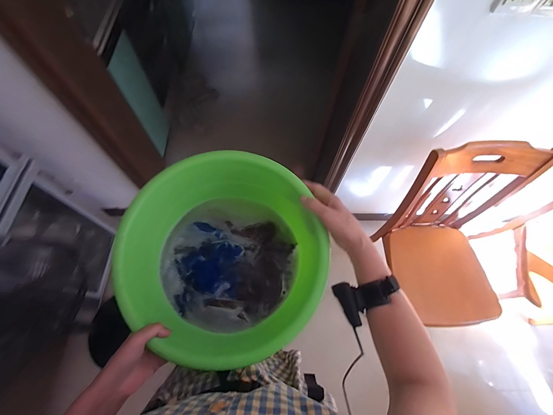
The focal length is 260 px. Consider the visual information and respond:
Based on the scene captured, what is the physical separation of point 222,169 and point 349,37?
618mm

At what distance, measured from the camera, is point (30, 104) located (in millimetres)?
797

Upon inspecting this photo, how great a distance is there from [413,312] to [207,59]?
2.377 metres

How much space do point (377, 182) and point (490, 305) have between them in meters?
0.616

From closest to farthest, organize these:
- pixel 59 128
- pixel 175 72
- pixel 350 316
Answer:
pixel 350 316 → pixel 59 128 → pixel 175 72

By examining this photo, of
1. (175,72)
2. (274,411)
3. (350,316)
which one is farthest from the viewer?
(175,72)

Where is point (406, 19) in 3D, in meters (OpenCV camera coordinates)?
(0.276, -0.399, 0.548)

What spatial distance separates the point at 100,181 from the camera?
47.14 inches

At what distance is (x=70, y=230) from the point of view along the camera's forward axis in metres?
1.250

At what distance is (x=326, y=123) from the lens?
1126 millimetres

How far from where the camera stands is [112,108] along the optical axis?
3.274 feet

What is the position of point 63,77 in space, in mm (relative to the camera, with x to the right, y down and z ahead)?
(-659, -403, 799)

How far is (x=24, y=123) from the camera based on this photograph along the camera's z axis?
2.667 ft

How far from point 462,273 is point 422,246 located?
0.549 feet

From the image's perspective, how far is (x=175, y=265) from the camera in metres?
0.536

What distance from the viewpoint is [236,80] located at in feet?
7.237

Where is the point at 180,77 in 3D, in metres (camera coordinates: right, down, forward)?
(-0.701, -0.948, 1.881)

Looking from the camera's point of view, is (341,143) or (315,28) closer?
(341,143)

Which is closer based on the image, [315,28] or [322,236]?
[322,236]

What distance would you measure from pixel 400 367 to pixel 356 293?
11.1 centimetres

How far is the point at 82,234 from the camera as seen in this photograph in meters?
1.299

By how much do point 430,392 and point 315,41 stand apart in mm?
2731

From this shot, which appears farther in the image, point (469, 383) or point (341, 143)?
point (469, 383)
